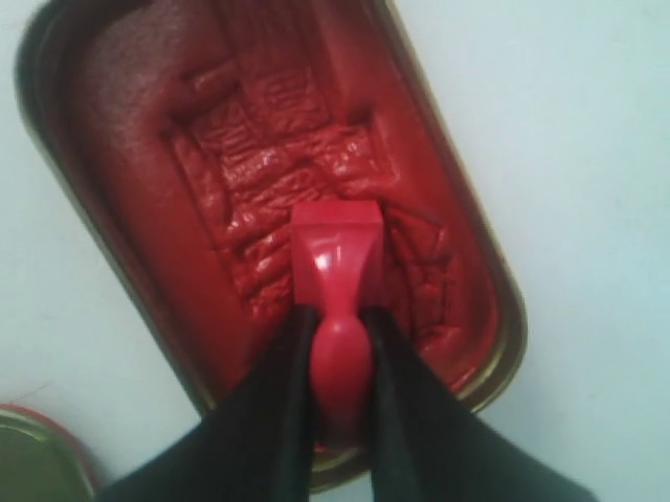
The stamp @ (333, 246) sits 4.0 inches from the camera.
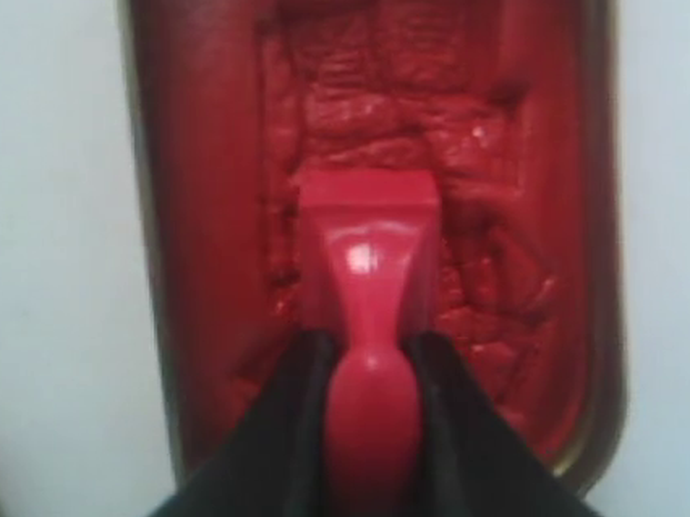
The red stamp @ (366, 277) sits 4.3 inches from the camera.
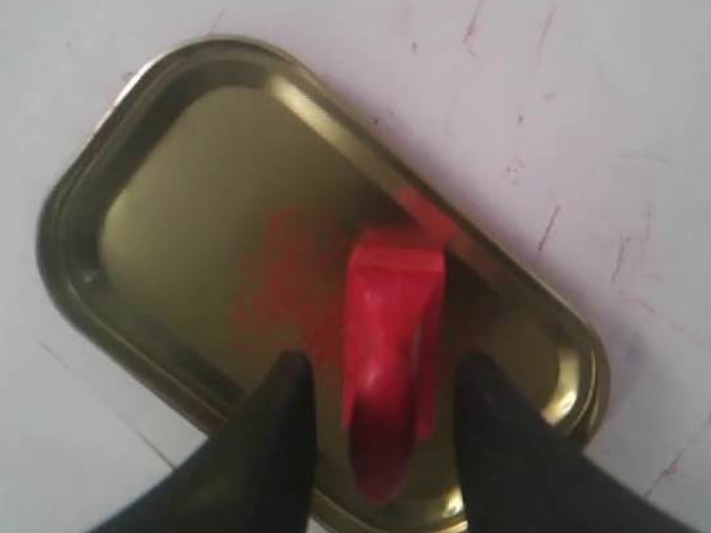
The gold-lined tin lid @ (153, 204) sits 6.3 inches from the camera.
